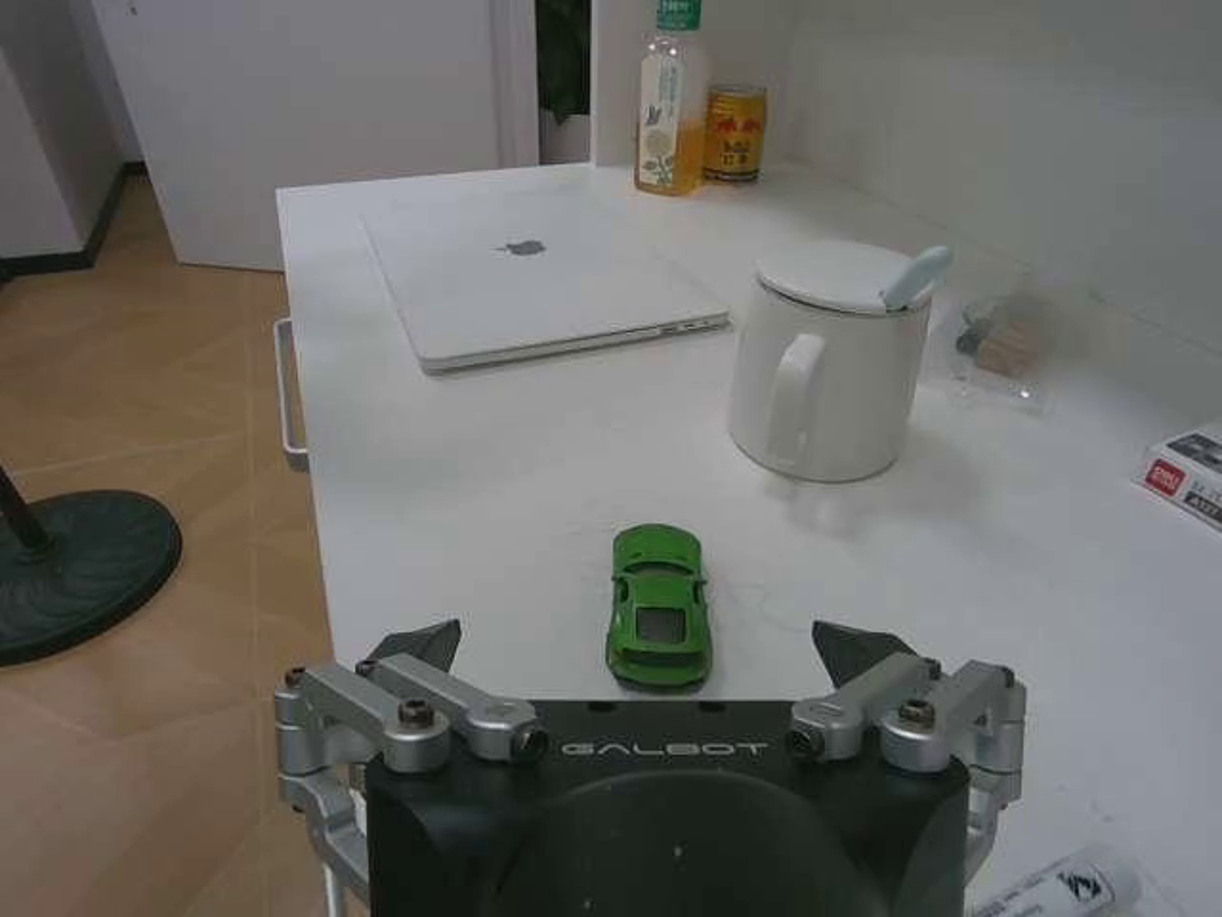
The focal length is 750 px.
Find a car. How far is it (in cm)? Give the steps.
Location: (659, 604)
Opposite edges: (611, 607), (707, 607)
Size in the image = 707 − 611 = 96 px
Actual size ≈ 3.5 cm
Distance from the camera = focal length × actual size ÷ size in the image = 750 × 3.5 ÷ 96 = 27.3 cm
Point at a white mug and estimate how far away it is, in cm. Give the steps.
Location: (825, 383)
Opposite edges: (797, 479), (858, 244)
Size in the image = √((858 − 797)² + (479 − 244)²) = 243 px
Actual size ≈ 11.8 cm
Distance from the camera = focal length × actual size ÷ size in the image = 750 × 11.8 ÷ 243 = 36.4 cm
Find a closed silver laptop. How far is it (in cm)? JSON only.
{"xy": [545, 287], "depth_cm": 52.0}
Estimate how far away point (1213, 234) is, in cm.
47.5
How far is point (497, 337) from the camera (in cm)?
45.9
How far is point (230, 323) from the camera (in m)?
2.15
